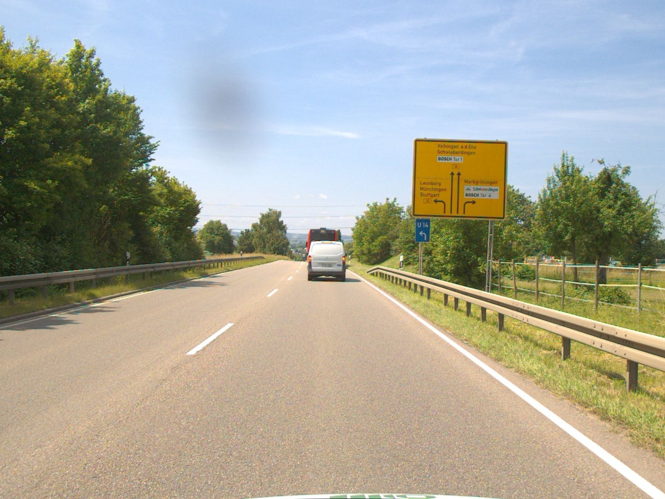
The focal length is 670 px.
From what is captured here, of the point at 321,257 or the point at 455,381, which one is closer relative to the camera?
the point at 455,381

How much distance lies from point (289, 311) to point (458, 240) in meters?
19.4

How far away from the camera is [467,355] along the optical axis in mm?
9863

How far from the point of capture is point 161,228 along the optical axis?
141 ft

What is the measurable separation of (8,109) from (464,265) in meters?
23.2

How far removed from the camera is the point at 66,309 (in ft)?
53.4

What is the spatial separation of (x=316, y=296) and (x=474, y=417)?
1513cm

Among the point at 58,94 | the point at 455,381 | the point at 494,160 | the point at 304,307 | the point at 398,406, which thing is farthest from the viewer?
the point at 494,160

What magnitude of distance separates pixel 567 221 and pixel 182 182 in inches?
1030

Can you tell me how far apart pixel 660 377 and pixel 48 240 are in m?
23.6

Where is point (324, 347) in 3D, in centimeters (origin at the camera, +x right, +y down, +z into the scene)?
(-12, 146, 1046)

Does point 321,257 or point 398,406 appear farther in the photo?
point 321,257

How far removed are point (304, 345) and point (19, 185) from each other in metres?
15.5

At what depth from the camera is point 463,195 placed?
26.7m

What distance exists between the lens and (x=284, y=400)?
6.85 meters

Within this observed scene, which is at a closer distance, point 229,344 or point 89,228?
point 229,344

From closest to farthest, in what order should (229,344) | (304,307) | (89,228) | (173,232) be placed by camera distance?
(229,344)
(304,307)
(89,228)
(173,232)

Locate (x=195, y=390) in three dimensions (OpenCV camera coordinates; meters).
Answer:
(-1.49, 1.46, 7.34)

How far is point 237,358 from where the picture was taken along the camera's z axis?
31.1ft

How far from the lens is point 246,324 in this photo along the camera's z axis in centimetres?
1365

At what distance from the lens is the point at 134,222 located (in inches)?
1504

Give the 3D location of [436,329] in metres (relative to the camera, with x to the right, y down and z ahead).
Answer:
(2.00, 1.48, 12.92)

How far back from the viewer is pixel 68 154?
24566 mm
